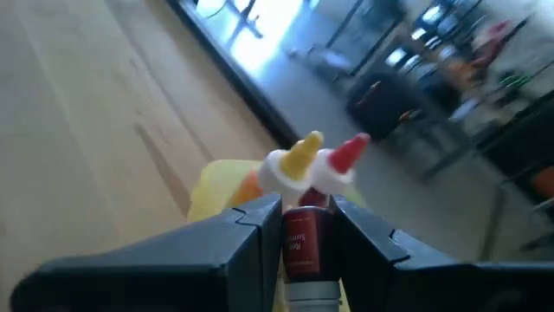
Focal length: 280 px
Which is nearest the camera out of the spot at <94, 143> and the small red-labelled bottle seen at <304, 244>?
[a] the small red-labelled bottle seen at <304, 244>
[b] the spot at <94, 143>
[a]
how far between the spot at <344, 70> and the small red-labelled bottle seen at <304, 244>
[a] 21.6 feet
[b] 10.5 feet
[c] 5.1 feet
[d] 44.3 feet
[b]
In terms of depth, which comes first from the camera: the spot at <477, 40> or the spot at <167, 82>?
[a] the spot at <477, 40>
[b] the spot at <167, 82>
[b]
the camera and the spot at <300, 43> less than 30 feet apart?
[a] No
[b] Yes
[b]
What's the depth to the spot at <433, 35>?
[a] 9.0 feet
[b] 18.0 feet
[a]
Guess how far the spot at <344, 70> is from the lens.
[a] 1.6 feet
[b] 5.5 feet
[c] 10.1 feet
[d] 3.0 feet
[c]
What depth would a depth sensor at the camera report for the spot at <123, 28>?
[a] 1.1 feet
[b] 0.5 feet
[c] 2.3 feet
[a]
